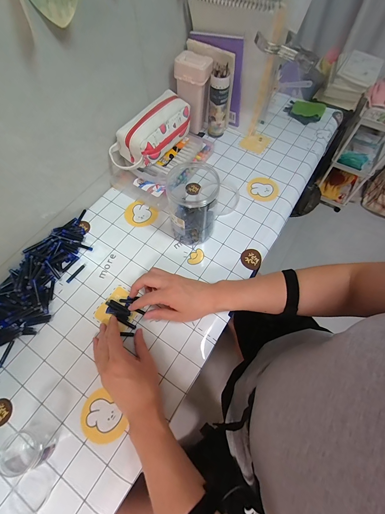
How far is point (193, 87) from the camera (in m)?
0.609
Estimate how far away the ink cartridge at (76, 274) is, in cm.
50.9
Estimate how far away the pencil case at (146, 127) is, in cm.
56.6
